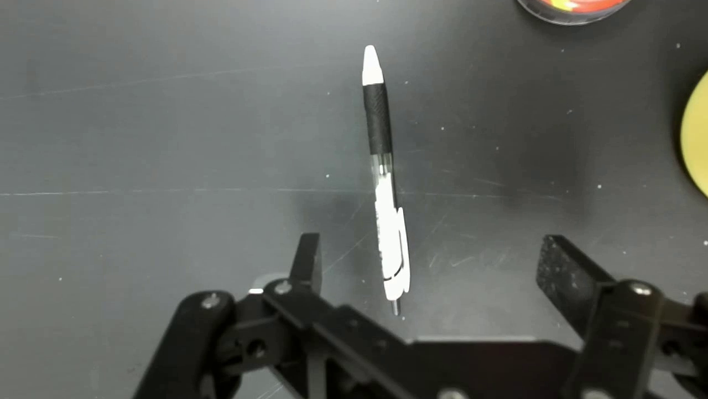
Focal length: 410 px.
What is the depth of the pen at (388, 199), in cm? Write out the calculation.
Actual size ≈ 14.2 cm
Edges: (372, 45), (400, 312)
Size in pixels = √((400 - 372)² + (312 - 45)²) = 268 px
Depth = focal length × actual size / size in pixels = 410 × 14.2 / 268 = 21.7 cm
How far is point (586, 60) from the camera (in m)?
0.195
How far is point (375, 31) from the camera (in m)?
0.207
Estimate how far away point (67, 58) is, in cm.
23.5
